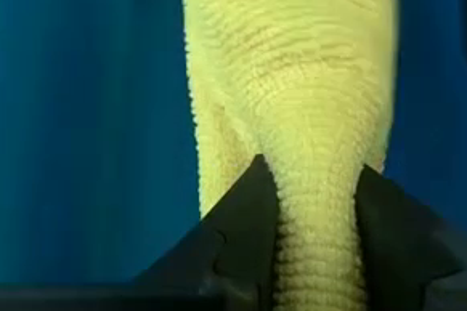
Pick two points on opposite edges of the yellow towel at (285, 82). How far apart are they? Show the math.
Physical span ≈ 4.4 cm
Opposite edges: (190, 82), (392, 82)
Span in pixels = 392 − 190 = 202 px
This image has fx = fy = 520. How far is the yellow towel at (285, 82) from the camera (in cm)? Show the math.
Distance = focal length × physical span ÷ span in pixels = 520 × 4.4 ÷ 202 = 11.3 cm
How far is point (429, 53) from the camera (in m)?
0.18
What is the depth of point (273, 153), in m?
0.09
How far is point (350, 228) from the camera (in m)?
0.08
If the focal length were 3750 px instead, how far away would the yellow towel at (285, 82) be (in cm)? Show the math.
Distance = focal length × physical span ÷ span in pixels = 3750 × 4.4 ÷ 202 = 81.7 cm
